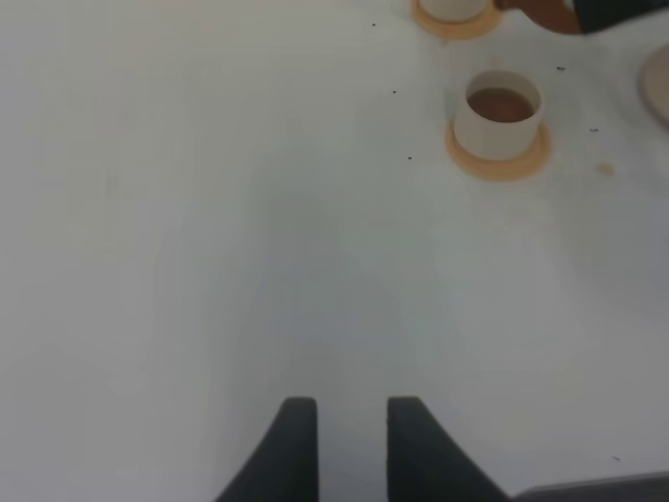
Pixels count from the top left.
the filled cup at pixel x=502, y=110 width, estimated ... 5.5 cm
